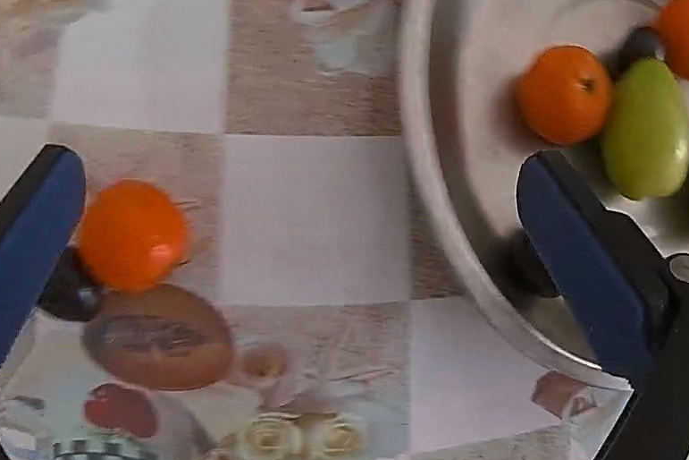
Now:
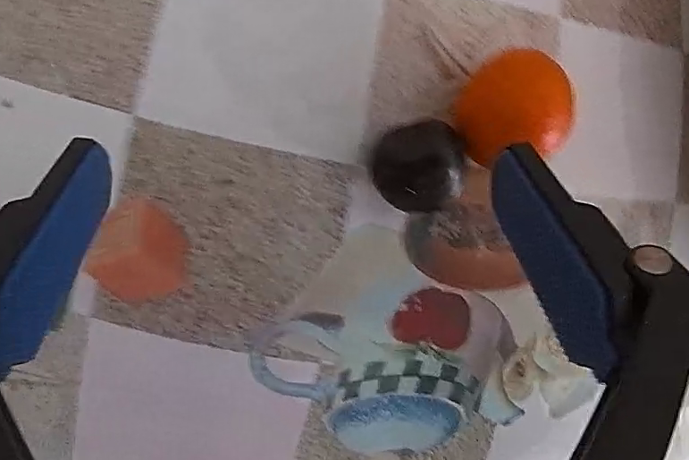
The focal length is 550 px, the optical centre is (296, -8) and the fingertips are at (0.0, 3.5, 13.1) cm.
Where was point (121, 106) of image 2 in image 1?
out of view
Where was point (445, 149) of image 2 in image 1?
[70, 275]
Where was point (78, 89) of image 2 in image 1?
out of view
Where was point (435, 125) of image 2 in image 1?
[62, 253]
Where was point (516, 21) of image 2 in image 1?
[172, 146]
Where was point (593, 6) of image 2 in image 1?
[267, 114]
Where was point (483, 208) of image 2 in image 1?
[153, 319]
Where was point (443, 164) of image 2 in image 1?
[73, 287]
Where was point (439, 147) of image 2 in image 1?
[62, 271]
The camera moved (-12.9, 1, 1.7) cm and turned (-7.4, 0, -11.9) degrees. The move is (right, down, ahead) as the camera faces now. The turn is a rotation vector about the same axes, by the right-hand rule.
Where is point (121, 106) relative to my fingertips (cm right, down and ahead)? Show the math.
In image 1: out of view, so can't triangulate
Estimated depth ≈ 15.1 cm
Right of the camera ≈ -5.0 cm
Down from the camera ≈ 3.3 cm
From the fingertips = (right, down, depth) - fingertips = (-5.0, 3.3, 15.1) - (0.0, 3.5, 13.1) = (-5.0, -0.2, 2.0) cm
Between the fingers? no
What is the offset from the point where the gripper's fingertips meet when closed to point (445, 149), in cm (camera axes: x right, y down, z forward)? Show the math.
In image 1: (70, 275)
Lens distortion: too large to triangulate
Estimated depth ≈ 14.0 cm
Right of the camera ≈ 4.0 cm
Down from the camera ≈ 4.2 cm
From the fingertips = (right, down, depth) - fingertips = (4.0, 4.2, 14.0) - (0.0, 3.5, 13.1) = (4.0, 0.7, 0.9) cm
Between the fingers? maybe
